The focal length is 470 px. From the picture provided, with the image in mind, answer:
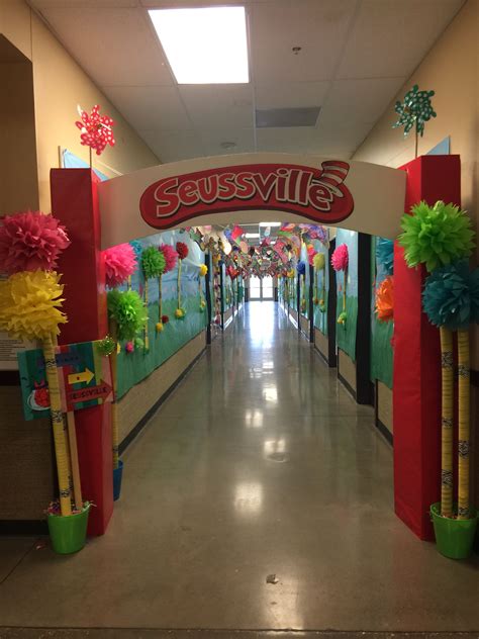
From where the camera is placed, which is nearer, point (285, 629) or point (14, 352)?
point (285, 629)

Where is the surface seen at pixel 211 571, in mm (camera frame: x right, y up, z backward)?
(-149, -1355, -2508)

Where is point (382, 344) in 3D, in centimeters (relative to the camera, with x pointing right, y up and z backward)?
(143, -25, -465)

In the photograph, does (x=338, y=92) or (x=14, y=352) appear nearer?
(x=14, y=352)

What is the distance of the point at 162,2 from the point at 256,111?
193 cm

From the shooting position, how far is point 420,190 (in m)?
2.67

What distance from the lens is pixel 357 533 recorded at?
2.87m

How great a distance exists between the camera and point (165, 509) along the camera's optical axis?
3.25 meters

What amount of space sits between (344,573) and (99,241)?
7.71ft

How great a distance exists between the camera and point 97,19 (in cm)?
292

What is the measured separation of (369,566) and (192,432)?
2.75m

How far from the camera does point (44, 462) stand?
292 cm

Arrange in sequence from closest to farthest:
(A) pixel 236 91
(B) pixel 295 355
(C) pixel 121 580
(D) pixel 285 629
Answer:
(D) pixel 285 629, (C) pixel 121 580, (A) pixel 236 91, (B) pixel 295 355

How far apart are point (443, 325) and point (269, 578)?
63.8 inches

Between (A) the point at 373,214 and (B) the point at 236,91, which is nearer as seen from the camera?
(A) the point at 373,214

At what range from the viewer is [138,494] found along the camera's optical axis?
3.48m

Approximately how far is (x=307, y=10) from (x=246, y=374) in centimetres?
597

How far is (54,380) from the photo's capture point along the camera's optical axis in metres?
2.63

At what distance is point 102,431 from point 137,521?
69 cm

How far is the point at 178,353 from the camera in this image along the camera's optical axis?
24.6ft

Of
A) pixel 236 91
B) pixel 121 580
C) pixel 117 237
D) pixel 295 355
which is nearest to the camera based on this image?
pixel 121 580

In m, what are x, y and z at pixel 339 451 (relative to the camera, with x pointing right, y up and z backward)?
(0.92, -1.22, -4.33)

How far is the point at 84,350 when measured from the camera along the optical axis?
2.74m
